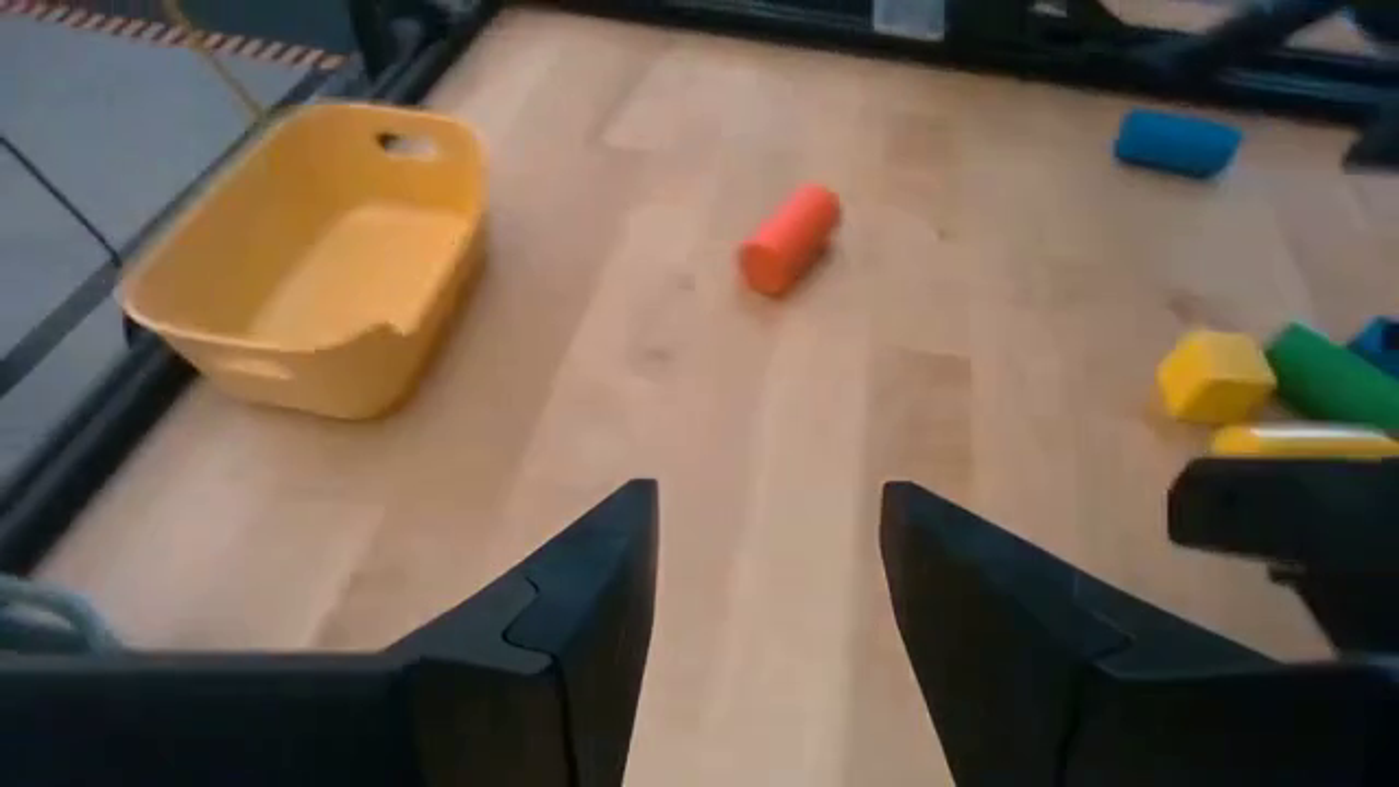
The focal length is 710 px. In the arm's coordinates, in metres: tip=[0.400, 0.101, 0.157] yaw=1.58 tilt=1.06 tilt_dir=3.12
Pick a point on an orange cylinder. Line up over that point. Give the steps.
Orange cylinder: at (788, 237)
Where the gripper would land: (714, 777)
Offset right in the image ≈ 0.035 m
Offset up in the image ≈ 0.234 m
Image right, in the arm's axes = (cos(yaw), sin(yaw)) = (cos(1.58), sin(1.58)) = (-0.009, 1.000)
Image up, in the arm's axes = (-sin(yaw), cos(yaw)) = (-1.000, -0.009)
Move = offset right × image right + offset up × image up = 0.035 × (-0.009, 1.000) + 0.234 × (-1.000, -0.009) = (-0.234, 0.033) m
Goal = tip + move = (0.400, 0.101) + (-0.234, 0.033) = (0.166, 0.134) m
Length of the move = √((-0.234)² + 0.033²) = 0.236 m
Lined up before the move (within 0.02 m)? 0.236 ≥ 0.02, so no
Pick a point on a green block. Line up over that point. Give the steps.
Green block: at (1332, 377)
Where the gripper would land: (714, 777)
Offset right in the image ≈ 0.277 m
Offset up in the image ≈ 0.157 m
Image right, in the arm's axes = (cos(yaw), sin(yaw)) = (cos(1.58), sin(1.58)) = (-0.009, 1.000)
Image up, in the arm's axes = (-sin(yaw), cos(yaw)) = (-1.000, -0.009)
Move = offset right × image right + offset up × image up = 0.277 × (-0.009, 1.000) + 0.157 × (-1.000, -0.009) = (-0.159, 0.276) m
Goal = tip + move = (0.400, 0.101) + (-0.159, 0.276) = (0.241, 0.377) m
Length of the move = √((-0.159)² + 0.276²) = 0.319 m
Lined up before the move (within 0.02 m)? 0.319 ≥ 0.02, so no
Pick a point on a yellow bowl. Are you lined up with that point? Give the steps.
Yellow bowl: at (318, 261)
Where the gripper would land: (714, 777)
Offset right in the image ≈ -0.202 m
Offset up in the image ≈ 0.230 m
Image right, in the arm's axes = (cos(yaw), sin(yaw)) = (cos(1.58), sin(1.58)) = (-0.009, 1.000)
Image up, in the arm's axes = (-sin(yaw), cos(yaw)) = (-1.000, -0.009)
Move = offset right × image right + offset up × image up = -0.202 × (-0.009, 1.000) + 0.230 × (-1.000, -0.009) = (-0.228, -0.204) m
Goal = tip + move = (0.400, 0.101) + (-0.228, -0.204) = (0.172, -0.103) m
Length of the move = √((-0.228)² + (-0.204)²) = 0.306 m
Lined up (within 0.02 m)? 0.306 ≥ 0.02, so no
